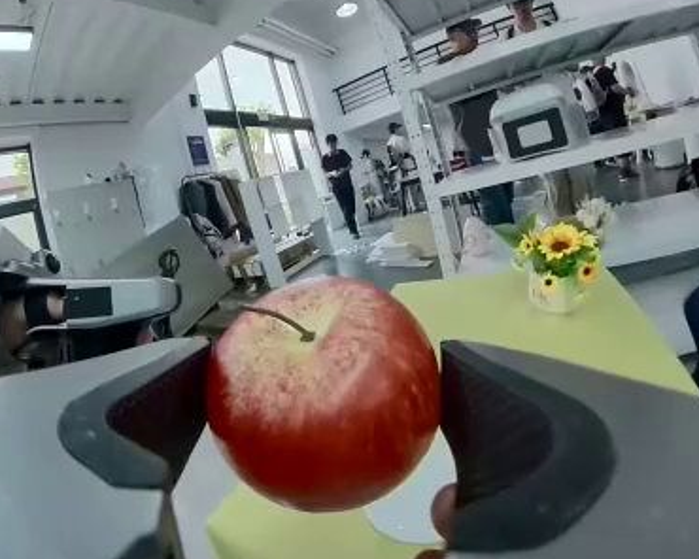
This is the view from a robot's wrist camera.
Q: Where in the image do you see a red apple, and how far from the camera (in feet)?
A: [322, 393], 0.2 feet
